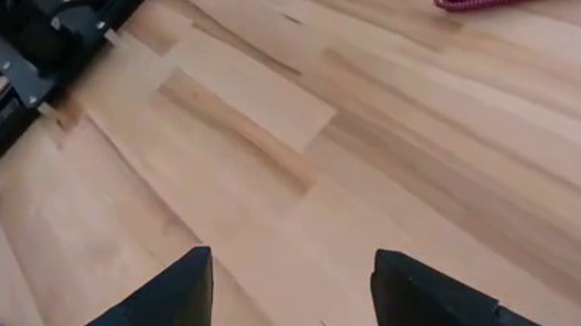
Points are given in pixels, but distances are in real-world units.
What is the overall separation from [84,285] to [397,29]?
309 mm

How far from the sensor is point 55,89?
484 mm

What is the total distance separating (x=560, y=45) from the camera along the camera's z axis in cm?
29.3

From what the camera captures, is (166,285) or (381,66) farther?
(381,66)

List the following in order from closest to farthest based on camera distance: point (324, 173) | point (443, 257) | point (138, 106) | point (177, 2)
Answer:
1. point (443, 257)
2. point (324, 173)
3. point (138, 106)
4. point (177, 2)

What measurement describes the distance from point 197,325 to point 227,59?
1.155ft

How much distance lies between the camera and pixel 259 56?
1.305 ft

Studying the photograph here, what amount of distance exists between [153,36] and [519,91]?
0.348m

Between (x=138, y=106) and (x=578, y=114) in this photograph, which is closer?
(x=578, y=114)

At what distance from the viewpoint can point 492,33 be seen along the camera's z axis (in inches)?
12.48

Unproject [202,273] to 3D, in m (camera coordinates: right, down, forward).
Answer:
(-0.017, 0.021, 0.087)

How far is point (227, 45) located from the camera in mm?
422

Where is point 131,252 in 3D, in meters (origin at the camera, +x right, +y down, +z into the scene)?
(-0.123, 0.069, 0.349)

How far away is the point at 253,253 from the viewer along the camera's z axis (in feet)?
1.006

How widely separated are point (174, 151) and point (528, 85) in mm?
258

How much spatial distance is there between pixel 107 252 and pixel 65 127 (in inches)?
6.89

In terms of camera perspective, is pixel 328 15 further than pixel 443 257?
Yes

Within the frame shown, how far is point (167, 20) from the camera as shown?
1.585ft

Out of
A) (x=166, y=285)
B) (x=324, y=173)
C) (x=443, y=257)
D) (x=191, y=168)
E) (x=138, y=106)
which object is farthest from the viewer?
(x=138, y=106)

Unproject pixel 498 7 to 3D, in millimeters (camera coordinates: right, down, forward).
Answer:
(137, -103, 324)

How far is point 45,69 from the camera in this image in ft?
1.591

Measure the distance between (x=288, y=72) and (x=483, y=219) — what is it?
0.617 feet

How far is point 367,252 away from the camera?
27.6 centimetres
